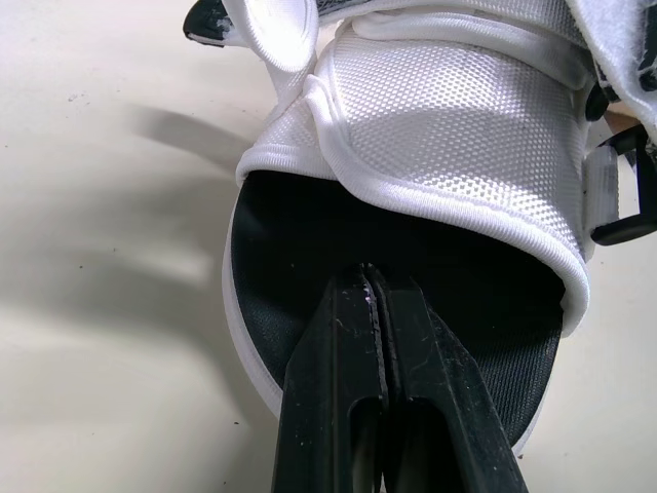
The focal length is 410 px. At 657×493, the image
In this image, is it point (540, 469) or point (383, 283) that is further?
point (540, 469)

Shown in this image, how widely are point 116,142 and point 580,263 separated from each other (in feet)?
0.54

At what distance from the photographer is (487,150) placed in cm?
8.5

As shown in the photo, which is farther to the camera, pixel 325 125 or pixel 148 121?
pixel 148 121

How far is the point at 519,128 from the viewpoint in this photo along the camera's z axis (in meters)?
0.09

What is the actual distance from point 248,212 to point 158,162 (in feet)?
0.20

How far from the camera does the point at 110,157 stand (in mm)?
153

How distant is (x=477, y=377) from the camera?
0.06m

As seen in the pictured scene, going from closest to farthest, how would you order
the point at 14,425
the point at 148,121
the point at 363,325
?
1. the point at 363,325
2. the point at 14,425
3. the point at 148,121

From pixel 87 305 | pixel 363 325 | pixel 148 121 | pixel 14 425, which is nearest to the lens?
pixel 363 325

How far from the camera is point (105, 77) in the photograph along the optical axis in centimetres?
19.0

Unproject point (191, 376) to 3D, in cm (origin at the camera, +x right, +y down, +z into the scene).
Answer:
(-3.5, 3.2, 10.1)

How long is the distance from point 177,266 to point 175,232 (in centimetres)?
1.4

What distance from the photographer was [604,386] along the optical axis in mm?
117

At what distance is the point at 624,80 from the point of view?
74 mm

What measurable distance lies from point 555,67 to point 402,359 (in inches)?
3.34

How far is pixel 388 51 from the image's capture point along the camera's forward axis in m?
0.10

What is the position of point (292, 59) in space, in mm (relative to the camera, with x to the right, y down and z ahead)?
(-10, -47, 101)

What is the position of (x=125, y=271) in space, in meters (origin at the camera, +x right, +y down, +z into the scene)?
(-0.061, 0.007, 0.119)

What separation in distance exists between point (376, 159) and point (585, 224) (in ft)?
0.17

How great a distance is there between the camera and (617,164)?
0.314ft
